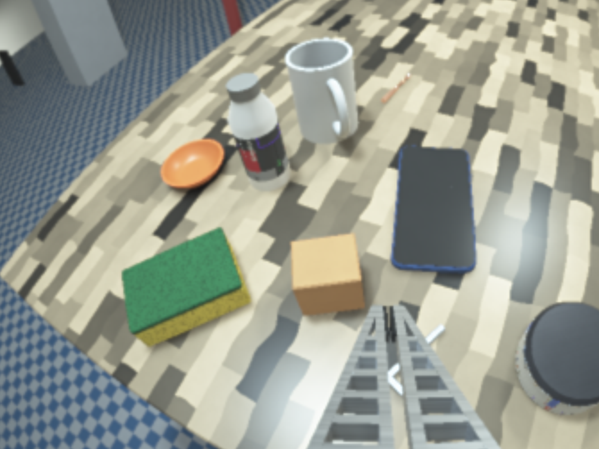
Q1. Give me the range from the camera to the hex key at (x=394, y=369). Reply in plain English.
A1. It's about 29.3 cm away.

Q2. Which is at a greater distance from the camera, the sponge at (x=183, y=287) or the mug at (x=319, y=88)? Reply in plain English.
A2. The mug lies farther out.

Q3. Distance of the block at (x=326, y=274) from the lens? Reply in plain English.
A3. Depth: 30.8 cm.

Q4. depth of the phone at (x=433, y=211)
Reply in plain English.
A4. The phone at (x=433, y=211) sits about 37.4 cm away.

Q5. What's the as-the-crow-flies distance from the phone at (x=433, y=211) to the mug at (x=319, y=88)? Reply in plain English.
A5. Looks like 17.1 cm.

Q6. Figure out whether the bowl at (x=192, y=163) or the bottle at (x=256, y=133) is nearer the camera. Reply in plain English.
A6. The bottle is in front.

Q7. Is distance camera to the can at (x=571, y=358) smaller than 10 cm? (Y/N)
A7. N

